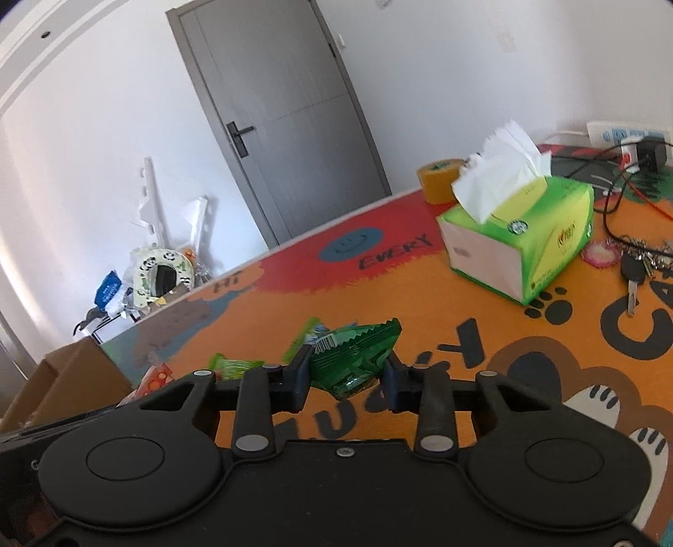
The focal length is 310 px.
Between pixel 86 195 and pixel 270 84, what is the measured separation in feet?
4.540

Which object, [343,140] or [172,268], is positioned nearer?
[172,268]

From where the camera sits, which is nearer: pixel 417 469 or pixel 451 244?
pixel 417 469

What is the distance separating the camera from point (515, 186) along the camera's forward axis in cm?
23.1

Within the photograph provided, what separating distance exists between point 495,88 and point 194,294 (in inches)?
34.59

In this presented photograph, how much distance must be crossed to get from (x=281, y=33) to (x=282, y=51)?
5.37 inches

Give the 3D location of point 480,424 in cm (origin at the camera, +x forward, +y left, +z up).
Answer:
(7.5, -3.8, -4.1)

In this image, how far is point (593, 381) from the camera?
142 millimetres

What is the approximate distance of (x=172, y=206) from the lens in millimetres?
1682

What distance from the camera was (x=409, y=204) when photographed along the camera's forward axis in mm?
497

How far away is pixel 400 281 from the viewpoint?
318 mm

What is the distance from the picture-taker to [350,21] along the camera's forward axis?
1.179 m

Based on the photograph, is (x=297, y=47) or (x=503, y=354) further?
(x=297, y=47)

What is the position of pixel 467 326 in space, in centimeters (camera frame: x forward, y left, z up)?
(22.9, -9.4, -3.7)

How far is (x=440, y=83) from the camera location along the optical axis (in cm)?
89.3

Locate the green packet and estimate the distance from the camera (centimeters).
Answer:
(356,358), 12.1 centimeters

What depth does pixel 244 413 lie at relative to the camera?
6.8 cm

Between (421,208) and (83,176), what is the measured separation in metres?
2.115
